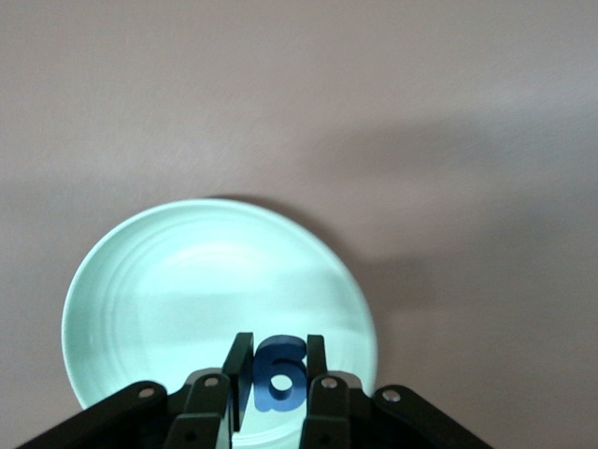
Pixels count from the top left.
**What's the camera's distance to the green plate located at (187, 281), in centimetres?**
24.0 centimetres

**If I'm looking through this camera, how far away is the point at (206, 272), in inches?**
9.4 inches

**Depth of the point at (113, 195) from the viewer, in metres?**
0.239 metres

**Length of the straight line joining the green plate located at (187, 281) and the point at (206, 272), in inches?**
0.6 inches

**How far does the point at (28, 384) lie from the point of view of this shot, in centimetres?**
27.0 centimetres

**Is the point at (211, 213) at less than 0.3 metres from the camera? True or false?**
true

